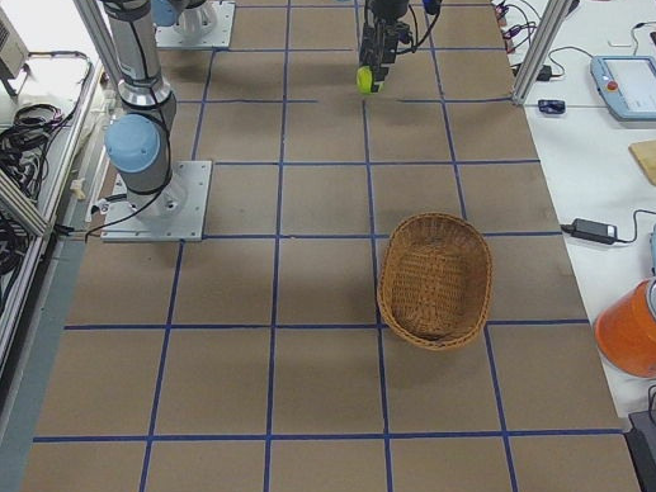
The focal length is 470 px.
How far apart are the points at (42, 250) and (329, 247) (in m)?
1.442
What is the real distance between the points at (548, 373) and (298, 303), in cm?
56.5
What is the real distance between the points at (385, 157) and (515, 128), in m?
0.400
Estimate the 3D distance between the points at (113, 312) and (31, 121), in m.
1.730
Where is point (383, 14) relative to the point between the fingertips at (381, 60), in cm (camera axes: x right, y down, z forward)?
-1.0, -3.4, -12.2
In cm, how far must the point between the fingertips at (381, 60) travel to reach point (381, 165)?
33.9
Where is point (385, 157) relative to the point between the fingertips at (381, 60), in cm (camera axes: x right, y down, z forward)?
4.9, 14.3, 30.6
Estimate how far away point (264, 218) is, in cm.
120.7
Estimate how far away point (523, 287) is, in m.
1.108
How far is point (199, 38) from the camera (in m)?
1.549
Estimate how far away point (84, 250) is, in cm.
117.2
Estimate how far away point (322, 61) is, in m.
1.504
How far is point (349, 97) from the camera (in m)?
1.436
